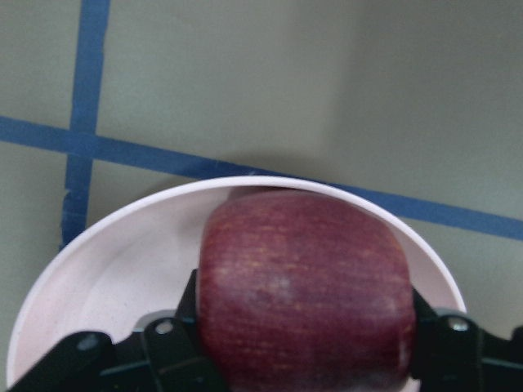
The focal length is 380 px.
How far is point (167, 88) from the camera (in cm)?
15.0
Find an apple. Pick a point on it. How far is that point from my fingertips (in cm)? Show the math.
Where the fingertips would meet: at (295, 287), depth ≈ 15.9 cm
Apple: at (302, 278), depth ≈ 10.8 cm
Ahead = object depth − fingertip depth = 10.8 − 15.9 = -5.1 cm
Right of the fingertips ≈ -0.2 cm
Down from the fingertips ≈ -1.5 cm
Distance = √(ahead² + right² + down²) = √((-5.1)² + (-0.2)² + (-1.5)²) = 5.3 cm
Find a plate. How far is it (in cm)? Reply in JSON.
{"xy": [122, 253], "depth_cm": 15.7}
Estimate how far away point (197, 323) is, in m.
0.113
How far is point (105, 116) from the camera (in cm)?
15.1
